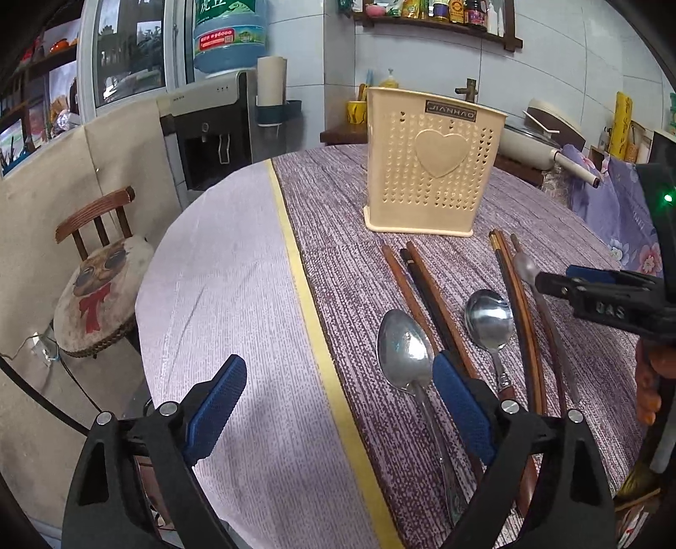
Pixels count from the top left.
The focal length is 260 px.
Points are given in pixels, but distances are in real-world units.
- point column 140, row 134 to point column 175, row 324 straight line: 825 millimeters.
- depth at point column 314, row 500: 98 millimeters.
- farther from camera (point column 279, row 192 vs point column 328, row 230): Point column 279, row 192.
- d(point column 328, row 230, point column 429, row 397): 199 millimeters.
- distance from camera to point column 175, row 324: 181 millimeters.
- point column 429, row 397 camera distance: 143 millimeters.
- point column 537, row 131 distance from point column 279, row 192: 965 millimeters.
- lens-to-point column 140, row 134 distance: 554 millimeters.
